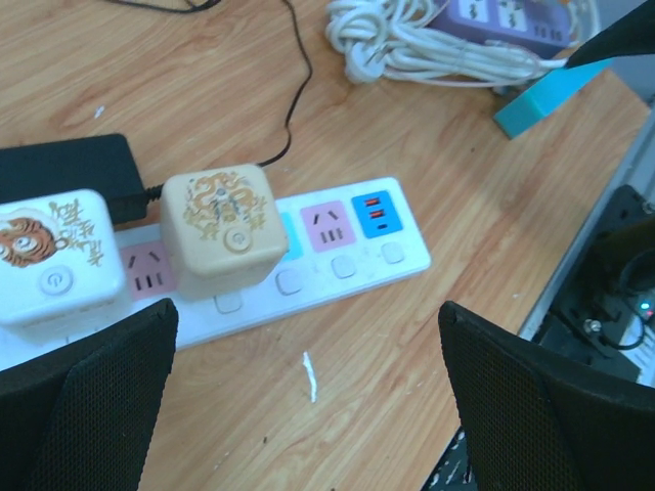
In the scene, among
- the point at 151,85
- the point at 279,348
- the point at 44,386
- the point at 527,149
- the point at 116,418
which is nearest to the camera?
the point at 44,386

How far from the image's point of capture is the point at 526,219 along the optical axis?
1.410 feet

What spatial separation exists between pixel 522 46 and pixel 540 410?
49.8 centimetres

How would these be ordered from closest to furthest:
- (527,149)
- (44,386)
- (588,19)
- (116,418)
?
1. (44,386)
2. (116,418)
3. (527,149)
4. (588,19)

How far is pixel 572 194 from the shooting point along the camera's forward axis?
1.526ft

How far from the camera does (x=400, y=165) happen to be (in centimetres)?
39.6

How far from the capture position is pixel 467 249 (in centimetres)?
39.2

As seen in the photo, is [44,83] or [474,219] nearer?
[44,83]

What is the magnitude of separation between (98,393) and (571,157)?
51.7 cm

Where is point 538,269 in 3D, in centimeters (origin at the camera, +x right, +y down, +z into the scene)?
(19.4, 2.2, 41.4)

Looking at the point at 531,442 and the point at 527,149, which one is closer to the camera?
the point at 531,442

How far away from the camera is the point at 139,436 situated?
11.4cm

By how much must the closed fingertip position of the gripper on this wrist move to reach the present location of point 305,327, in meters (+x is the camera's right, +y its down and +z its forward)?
(-0.008, 0.039, 0.167)

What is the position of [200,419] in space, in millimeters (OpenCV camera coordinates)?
(-80, 109, 271)

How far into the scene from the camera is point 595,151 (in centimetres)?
50.3

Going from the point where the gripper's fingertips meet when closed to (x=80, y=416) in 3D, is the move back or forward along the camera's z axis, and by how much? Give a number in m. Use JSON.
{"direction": "back", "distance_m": 0.065}

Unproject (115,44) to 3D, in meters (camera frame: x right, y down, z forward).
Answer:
(-0.165, -0.156, 0.335)

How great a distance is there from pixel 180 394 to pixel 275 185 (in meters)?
0.166

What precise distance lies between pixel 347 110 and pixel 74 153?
0.770 ft

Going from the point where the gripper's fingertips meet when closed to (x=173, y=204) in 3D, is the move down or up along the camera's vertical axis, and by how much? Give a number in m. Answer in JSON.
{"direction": "up", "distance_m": 0.041}

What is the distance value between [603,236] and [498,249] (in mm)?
120

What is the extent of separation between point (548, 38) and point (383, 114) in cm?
22.9

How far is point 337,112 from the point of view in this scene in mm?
391

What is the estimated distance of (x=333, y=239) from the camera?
31.2 cm

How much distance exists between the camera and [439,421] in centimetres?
32.9

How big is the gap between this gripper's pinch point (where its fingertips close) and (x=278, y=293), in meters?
0.139
